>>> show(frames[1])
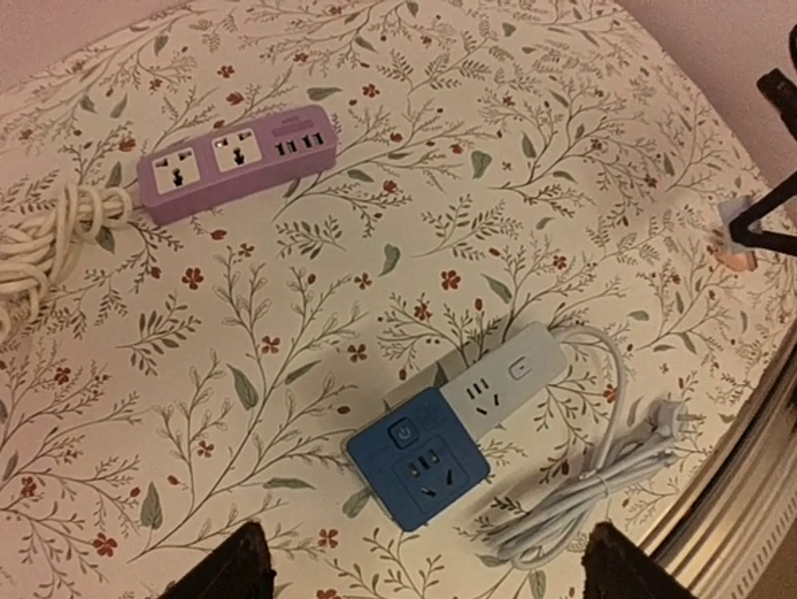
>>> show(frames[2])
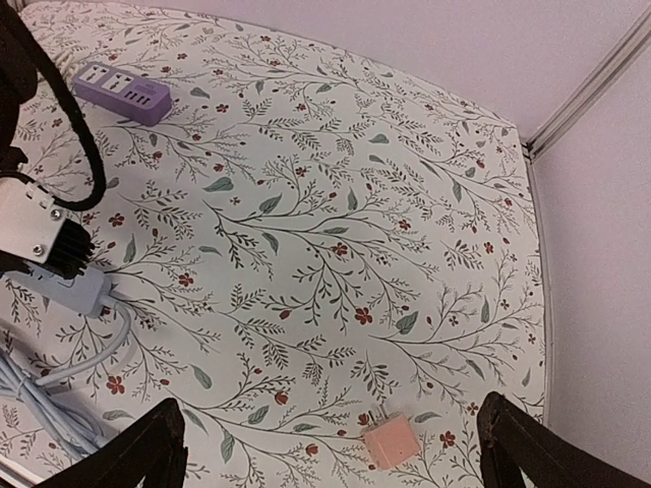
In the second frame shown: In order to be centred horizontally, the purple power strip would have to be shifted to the right.
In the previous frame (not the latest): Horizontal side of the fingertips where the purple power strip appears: left
